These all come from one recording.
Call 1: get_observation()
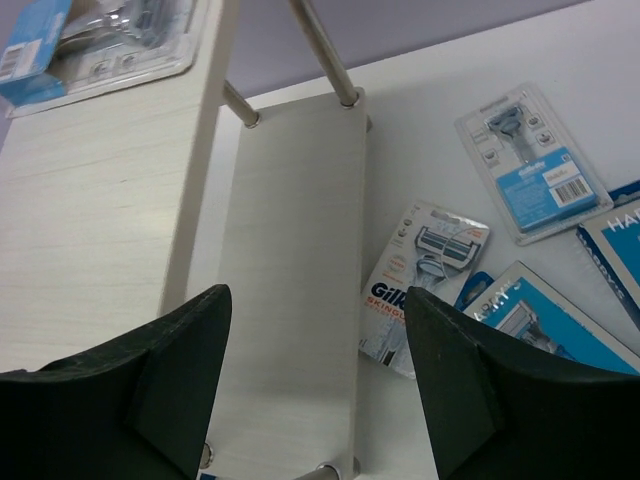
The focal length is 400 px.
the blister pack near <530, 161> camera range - 45.0 centimetres
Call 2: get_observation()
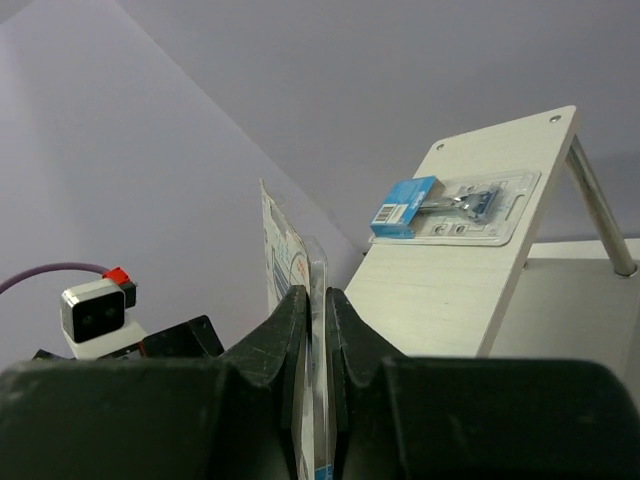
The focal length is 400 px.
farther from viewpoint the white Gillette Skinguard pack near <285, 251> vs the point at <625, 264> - the point at <625, 264>
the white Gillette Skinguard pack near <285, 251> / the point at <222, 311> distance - 79.8 centimetres
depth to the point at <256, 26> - 71.0 centimetres
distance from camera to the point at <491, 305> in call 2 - 33.3 centimetres
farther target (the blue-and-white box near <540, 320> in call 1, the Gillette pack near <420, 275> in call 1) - the Gillette pack
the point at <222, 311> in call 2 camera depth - 92.4 centimetres
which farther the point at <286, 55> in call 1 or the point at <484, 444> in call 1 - the point at <286, 55> in call 1
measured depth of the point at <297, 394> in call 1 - 43.5 centimetres
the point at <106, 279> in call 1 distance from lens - 20.8 centimetres
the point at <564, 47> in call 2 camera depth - 49.1 centimetres
